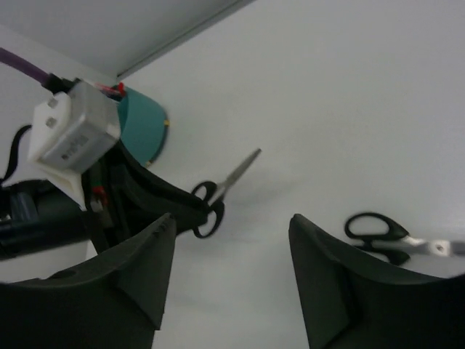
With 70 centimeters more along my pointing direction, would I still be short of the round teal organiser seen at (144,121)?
No.

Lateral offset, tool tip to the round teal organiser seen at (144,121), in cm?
My estimate is 16.0 centimeters to the left.

